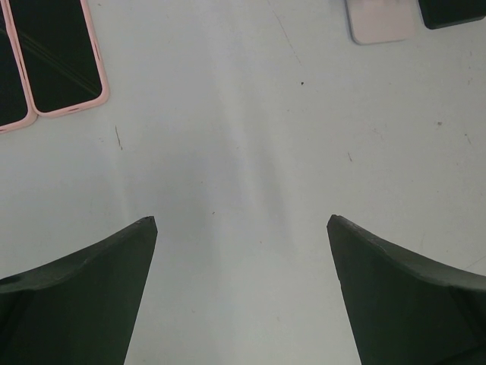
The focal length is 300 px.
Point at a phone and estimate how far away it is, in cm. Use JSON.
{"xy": [55, 30], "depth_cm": 29.6}
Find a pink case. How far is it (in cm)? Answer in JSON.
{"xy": [102, 99], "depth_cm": 29.5}
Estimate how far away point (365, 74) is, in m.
0.315
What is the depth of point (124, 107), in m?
0.302
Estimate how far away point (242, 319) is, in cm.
29.4
